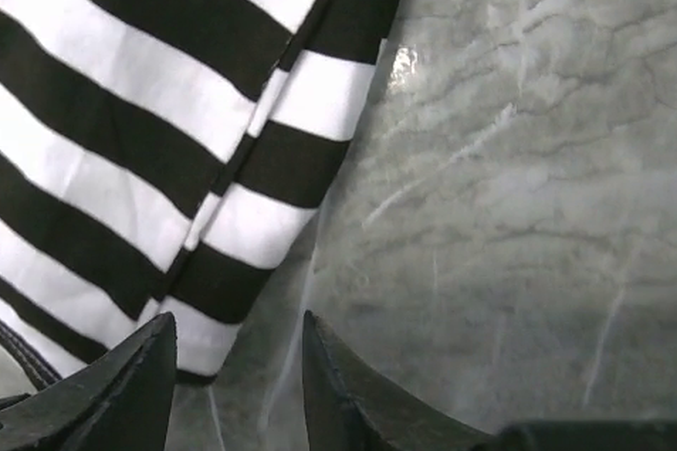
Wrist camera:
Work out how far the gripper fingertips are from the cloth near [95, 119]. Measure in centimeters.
7.1cm

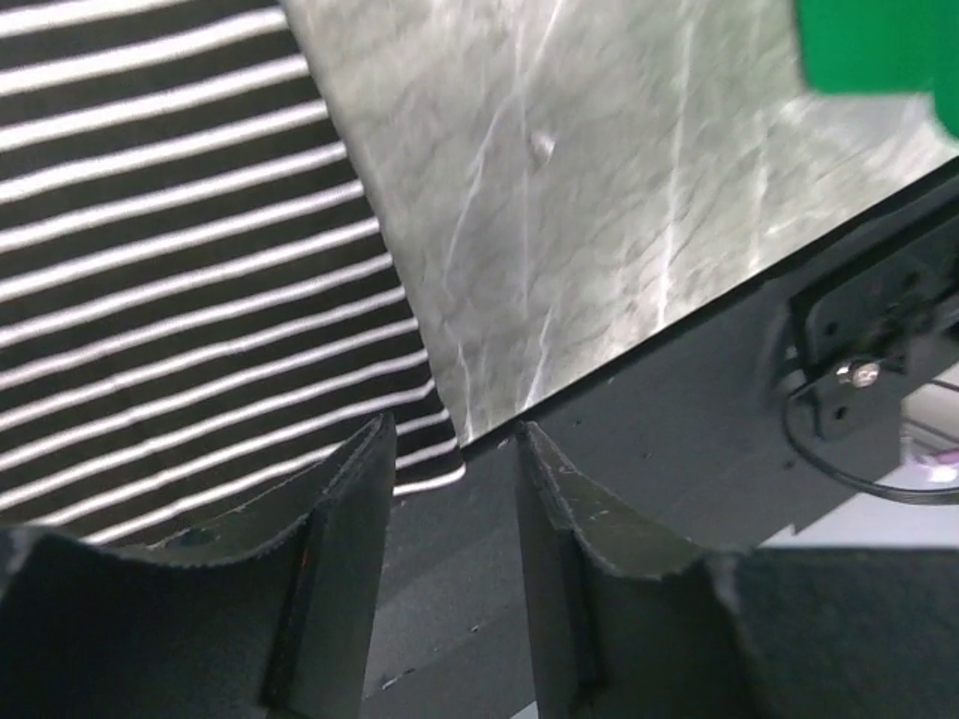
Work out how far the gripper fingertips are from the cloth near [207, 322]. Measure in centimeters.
6.9cm

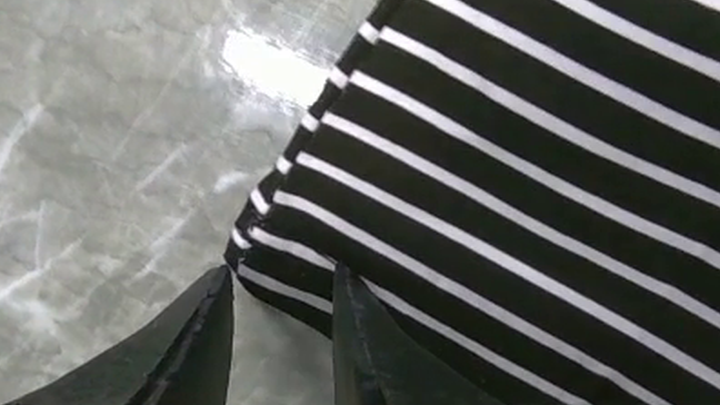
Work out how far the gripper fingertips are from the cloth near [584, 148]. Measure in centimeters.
6.6cm

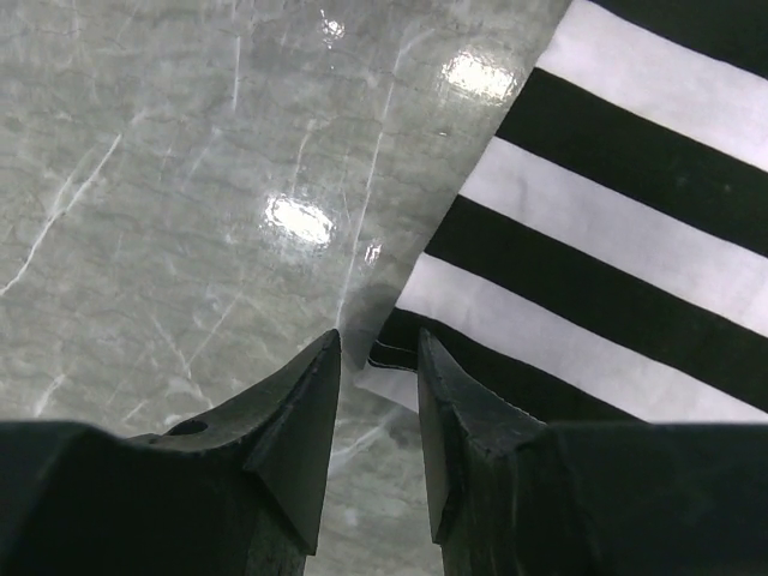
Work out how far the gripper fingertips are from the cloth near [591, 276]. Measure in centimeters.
6.7cm

